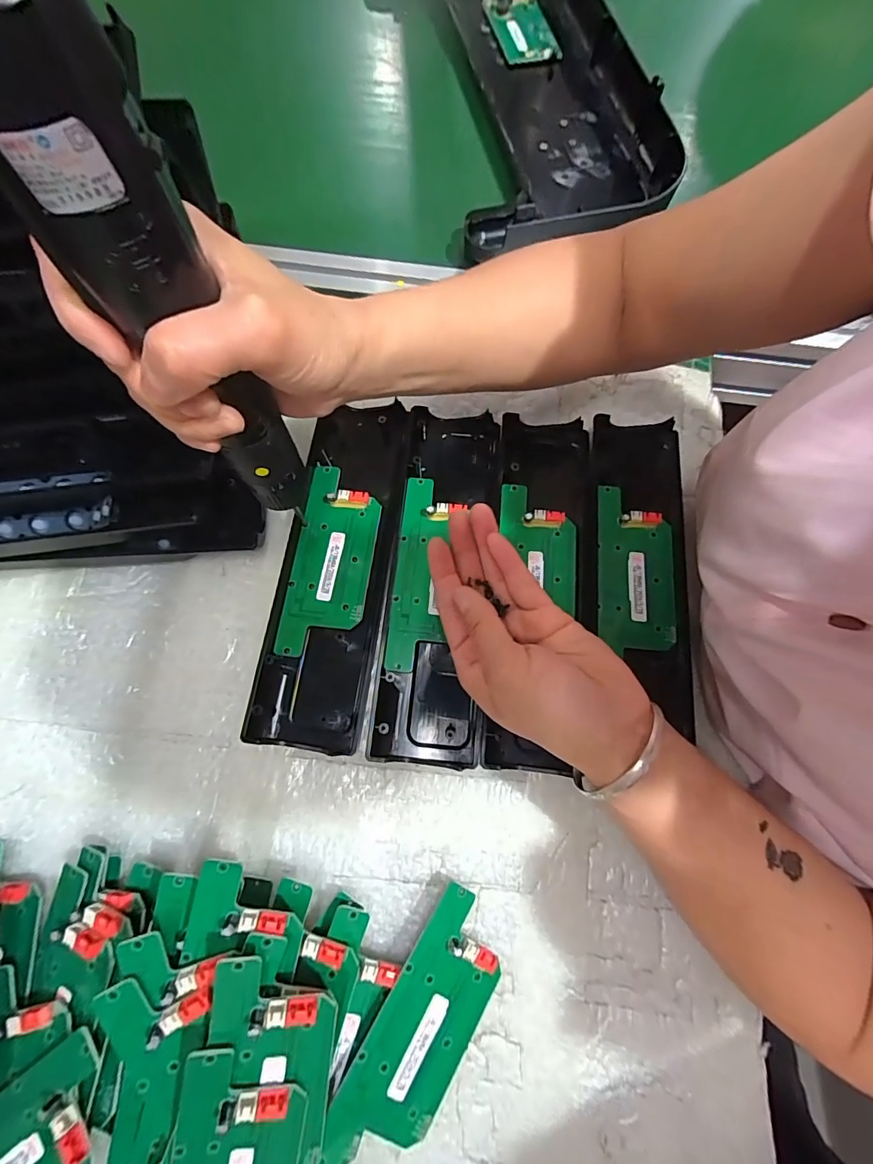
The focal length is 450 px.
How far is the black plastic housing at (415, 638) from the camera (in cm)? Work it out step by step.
Opposite edges: (447, 418), (422, 765)
Physical size ≈ 24.0 cm
Apparent size = √((447 − 422)² + (765 − 418)²) = 348 px
Depth = focal length × physical size / apparent size = 450 × 24.0 / 348 = 31.0 cm
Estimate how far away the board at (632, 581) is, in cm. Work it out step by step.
Opposite edges: (619, 488), (618, 655)
Physical size ≈ 11.6 cm
Apparent size = √((619 − 618)² + (655 − 488)²) = 167 px
Depth = focal length × physical size / apparent size = 450 × 11.6 / 167 = 31.3 cm
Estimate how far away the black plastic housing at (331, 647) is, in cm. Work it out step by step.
Opposite edges: (364, 407), (302, 749)
Physical size ≈ 24.2 cm
Apparent size = √((364 − 302)² + (749 − 407)²) = 348 px
Depth = focal length × physical size / apparent size = 450 × 24.2 / 348 = 31.3 cm
